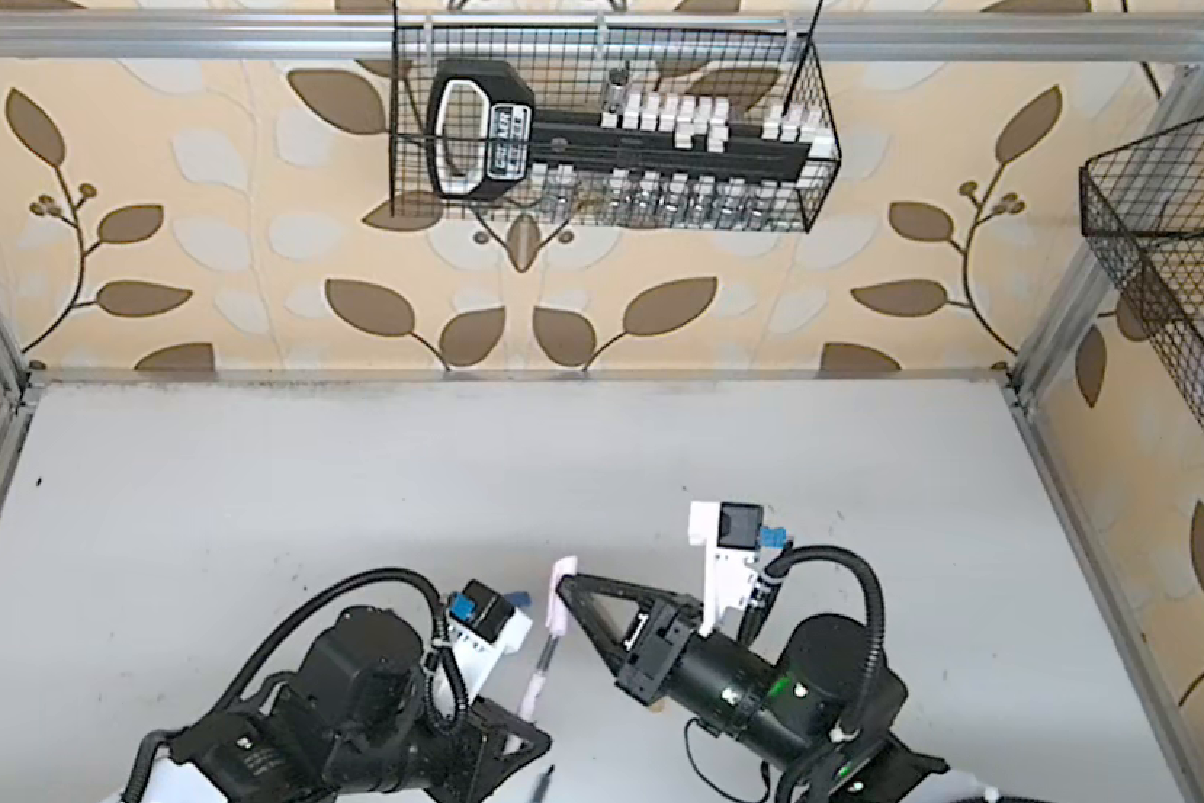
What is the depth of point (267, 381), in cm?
123.2
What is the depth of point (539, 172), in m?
0.878
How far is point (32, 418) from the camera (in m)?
1.204
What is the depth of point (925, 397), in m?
1.201
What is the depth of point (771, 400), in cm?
121.5
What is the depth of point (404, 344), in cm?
122.0
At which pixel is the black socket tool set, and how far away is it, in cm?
(485, 132), 84.8 cm
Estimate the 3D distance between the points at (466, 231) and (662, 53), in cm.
27.5
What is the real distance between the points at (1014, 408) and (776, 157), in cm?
56.8
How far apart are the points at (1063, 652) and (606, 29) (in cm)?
70.7
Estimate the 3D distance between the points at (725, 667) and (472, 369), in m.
0.629
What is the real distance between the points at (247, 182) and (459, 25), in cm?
27.5
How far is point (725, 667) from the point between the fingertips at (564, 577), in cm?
12.9
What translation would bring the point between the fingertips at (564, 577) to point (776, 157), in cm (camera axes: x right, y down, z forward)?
17.4, -32.2, 7.5
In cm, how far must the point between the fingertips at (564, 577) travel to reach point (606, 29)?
48.0
